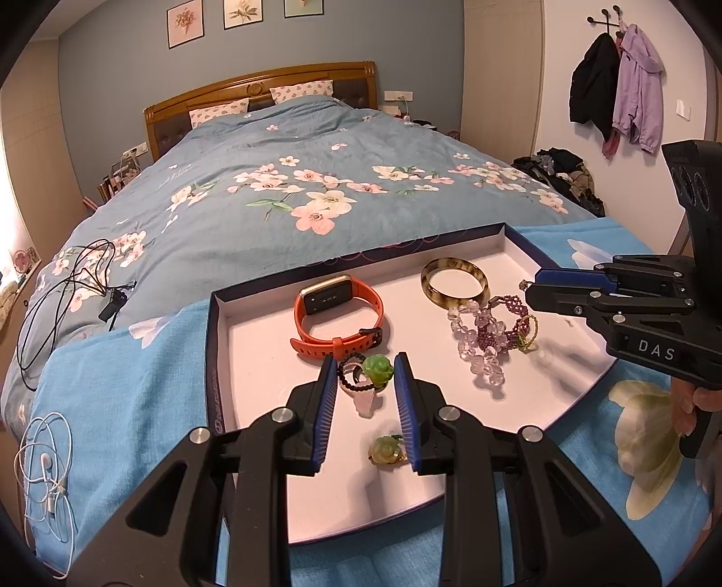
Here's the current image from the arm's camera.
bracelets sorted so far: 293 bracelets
Q: Is the tray @ (217, 343) farther from the camera than the orange watch @ (339, 323)? True or false?
A: False
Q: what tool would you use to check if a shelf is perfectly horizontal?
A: a spirit level
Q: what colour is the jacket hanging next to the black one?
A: light purple
Q: is the pale pink charm @ (368, 402) closer than 7 cm to the camera
True or false?
A: False
Q: Tell me the distance from the viewpoint to the point at (353, 440). No need to be exact.
A: Roughly 15 cm
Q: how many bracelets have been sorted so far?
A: 293 bracelets have been sorted so far.
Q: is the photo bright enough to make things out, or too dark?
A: bright enough
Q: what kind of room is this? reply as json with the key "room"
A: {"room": "bedroom"}
